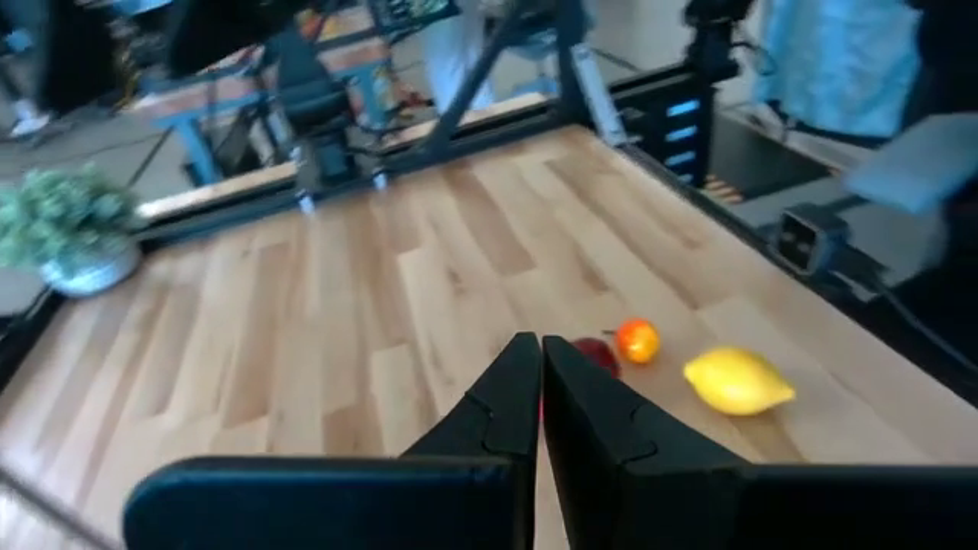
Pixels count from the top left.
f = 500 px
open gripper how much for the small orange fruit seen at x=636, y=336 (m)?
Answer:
0.031 meters
